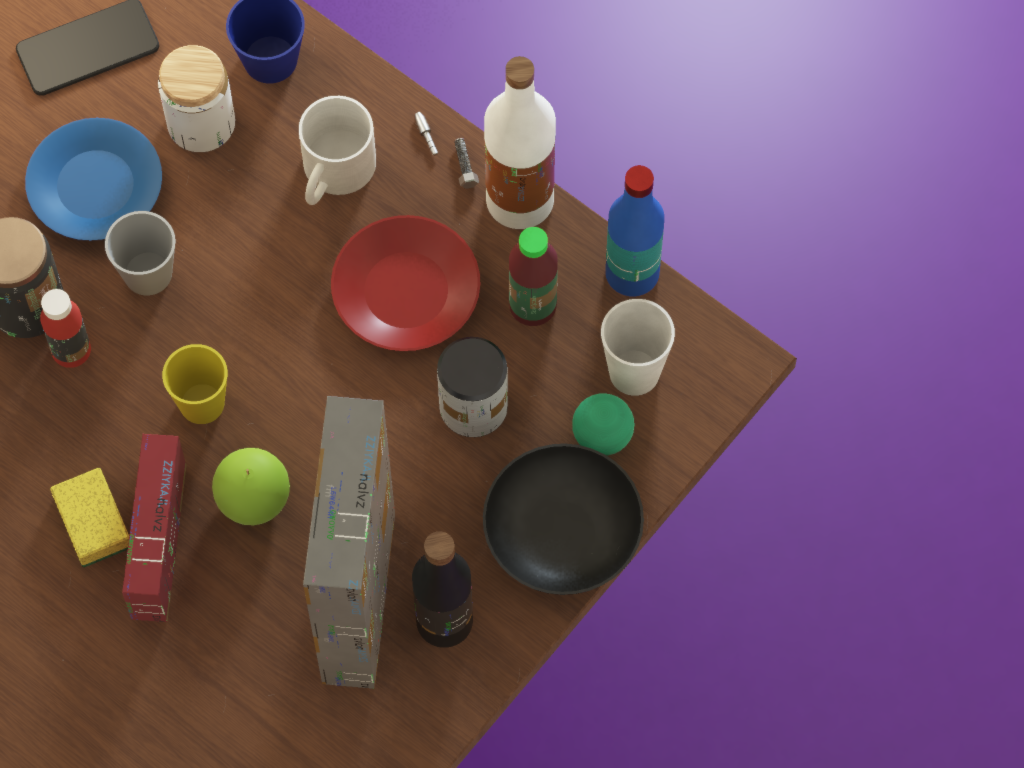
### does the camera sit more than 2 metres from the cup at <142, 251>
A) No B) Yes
B

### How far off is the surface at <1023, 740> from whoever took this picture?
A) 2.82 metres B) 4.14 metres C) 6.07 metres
B

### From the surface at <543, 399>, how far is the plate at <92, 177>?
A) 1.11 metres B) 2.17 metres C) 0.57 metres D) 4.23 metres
C

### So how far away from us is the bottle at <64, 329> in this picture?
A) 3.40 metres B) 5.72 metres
A

